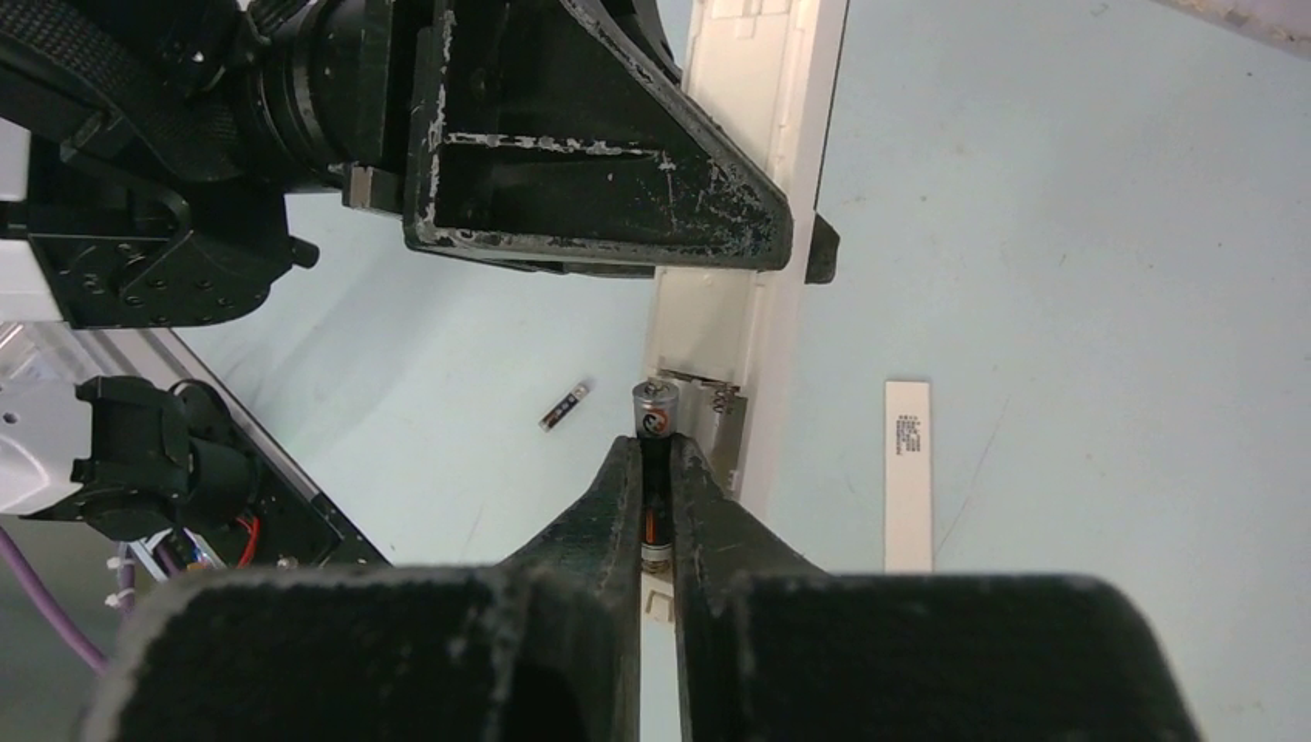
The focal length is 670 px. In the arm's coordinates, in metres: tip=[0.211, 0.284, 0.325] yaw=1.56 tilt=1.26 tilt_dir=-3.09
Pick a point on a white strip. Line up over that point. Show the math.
White strip: at (908, 444)
Spot straight below the gripper: (658, 450)
Error right in the picture ~ 0.108 m
Error up in the picture ~ 0.078 m
Picture right, in the arm's axes = (cos(yaw), sin(yaw)) = (cos(1.56), sin(1.56)) = (0.011, 1.000)
Picture up, in the arm's axes = (-sin(yaw), cos(yaw)) = (-1.000, 0.011)
Move = error right * picture right + error up * picture up = 0.108 * (0.011, 1.000) + 0.078 * (-1.000, 0.011) = (-0.077, 0.109) m
Goal = tip + move = (0.211, 0.284) + (-0.077, 0.109) = (0.134, 0.393) m
Length of the move = sqrt((-0.077)**2 + 0.109**2) = 0.133 m
Lined up already (within 0.02 m)? 0.133 >= 0.02, so no
